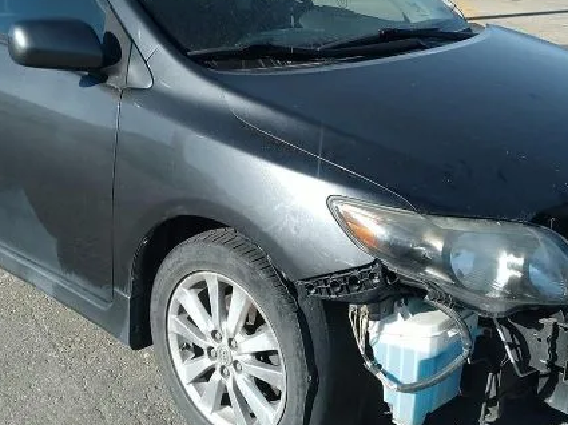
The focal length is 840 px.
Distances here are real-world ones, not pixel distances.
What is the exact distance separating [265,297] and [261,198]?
0.29 metres

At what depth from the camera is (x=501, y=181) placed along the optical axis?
236 cm

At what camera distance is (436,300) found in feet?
7.52

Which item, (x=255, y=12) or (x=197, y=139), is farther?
(x=255, y=12)

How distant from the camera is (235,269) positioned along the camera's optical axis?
249 cm

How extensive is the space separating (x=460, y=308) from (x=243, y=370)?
743mm

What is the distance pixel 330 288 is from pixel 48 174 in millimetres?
1278

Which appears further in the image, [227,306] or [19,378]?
[19,378]

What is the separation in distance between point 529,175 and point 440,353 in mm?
569

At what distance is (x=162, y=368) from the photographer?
2.94 meters

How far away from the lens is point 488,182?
7.71 feet

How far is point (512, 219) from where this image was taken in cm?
228

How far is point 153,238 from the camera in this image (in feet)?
9.19

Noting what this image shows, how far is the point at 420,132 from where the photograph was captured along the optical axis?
250 centimetres

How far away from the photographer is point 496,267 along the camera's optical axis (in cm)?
224

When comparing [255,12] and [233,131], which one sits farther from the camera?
[255,12]

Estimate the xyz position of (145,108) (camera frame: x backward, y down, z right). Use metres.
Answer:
(-2.72, -0.34, -0.45)

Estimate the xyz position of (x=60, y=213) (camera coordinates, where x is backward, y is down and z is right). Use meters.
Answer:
(-3.07, 0.00, -0.81)

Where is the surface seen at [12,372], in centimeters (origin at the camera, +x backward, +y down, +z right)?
(-329, 62, -106)

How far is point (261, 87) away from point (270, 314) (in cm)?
72

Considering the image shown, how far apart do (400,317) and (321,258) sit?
0.27 metres
